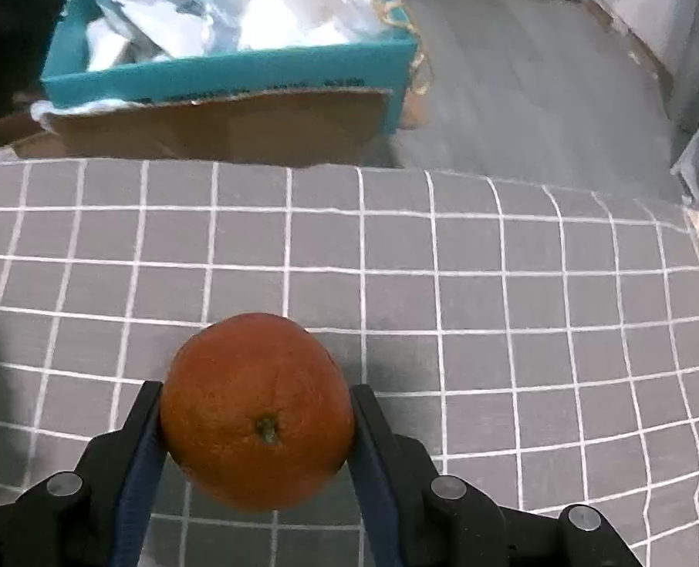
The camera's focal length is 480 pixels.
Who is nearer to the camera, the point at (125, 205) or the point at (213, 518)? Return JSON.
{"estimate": "point at (213, 518)"}
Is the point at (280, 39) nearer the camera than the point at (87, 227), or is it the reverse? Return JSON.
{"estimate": "point at (87, 227)"}
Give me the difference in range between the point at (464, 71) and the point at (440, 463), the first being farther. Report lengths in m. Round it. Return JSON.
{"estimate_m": 0.78}
